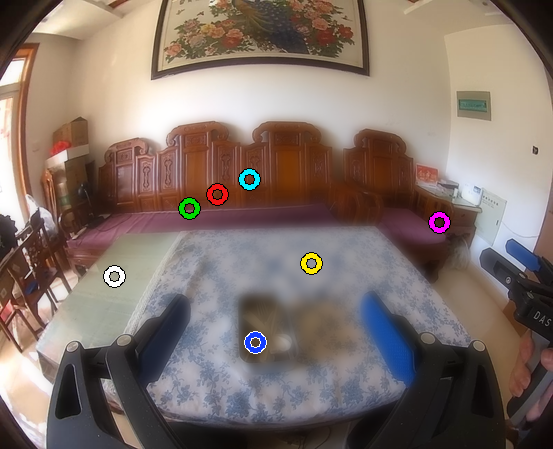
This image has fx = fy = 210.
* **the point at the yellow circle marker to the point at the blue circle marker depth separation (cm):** 32
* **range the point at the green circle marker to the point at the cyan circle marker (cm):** 53
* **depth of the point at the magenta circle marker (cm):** 129
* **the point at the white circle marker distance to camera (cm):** 64
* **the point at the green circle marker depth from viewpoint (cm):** 159
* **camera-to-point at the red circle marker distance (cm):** 158
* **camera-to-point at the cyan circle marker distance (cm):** 157
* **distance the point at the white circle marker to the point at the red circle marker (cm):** 107
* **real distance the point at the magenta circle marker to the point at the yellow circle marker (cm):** 127
